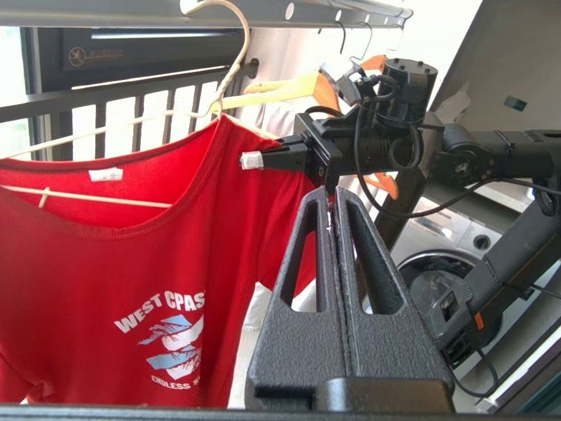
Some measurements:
Question: Would you say the point at (547, 50) is behind the point at (135, 338), depth-wise, from the camera's view? Return a boolean.
Answer: true

Question: camera to the point at (181, 283) distance pls
Use cm. No need to be exact. Number only.
Answer: 45

Question: From where this photo was taken, how far away is the point at (310, 51) in cm? No need to be exact. Number only.
Answer: 136

